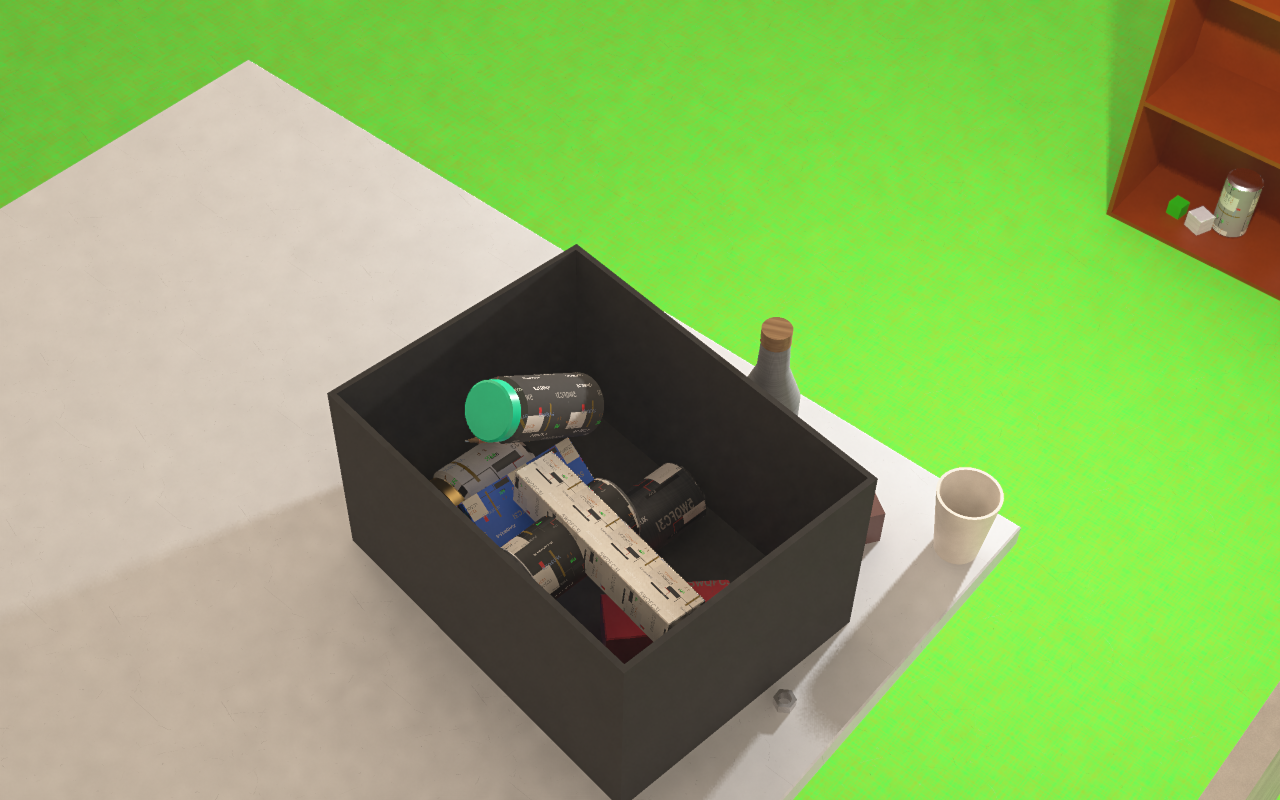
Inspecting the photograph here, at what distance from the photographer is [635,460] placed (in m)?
1.778

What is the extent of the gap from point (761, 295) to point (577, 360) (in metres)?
1.352

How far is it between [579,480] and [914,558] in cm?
38.6

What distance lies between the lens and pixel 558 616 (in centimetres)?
139.2

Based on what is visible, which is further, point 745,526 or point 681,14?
point 681,14

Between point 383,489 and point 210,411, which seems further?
point 210,411

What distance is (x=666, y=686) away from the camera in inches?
56.07

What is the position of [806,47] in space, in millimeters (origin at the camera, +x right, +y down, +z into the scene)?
(353, -747, 3607)

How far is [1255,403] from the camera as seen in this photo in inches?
116.21

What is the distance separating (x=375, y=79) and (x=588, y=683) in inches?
91.61

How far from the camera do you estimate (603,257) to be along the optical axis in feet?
10.379

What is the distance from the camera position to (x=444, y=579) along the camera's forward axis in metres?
1.556

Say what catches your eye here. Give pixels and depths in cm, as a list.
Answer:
- cup [964,513]: 171.0 cm
- box [607,547]: 147.3 cm

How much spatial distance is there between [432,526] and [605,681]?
9.08 inches

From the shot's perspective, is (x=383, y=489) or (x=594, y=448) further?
(x=594, y=448)

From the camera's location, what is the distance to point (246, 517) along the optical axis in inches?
67.76

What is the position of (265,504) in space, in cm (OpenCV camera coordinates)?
(-38.1, 10.6, 173.3)

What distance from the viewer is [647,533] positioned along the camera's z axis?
1.648 meters
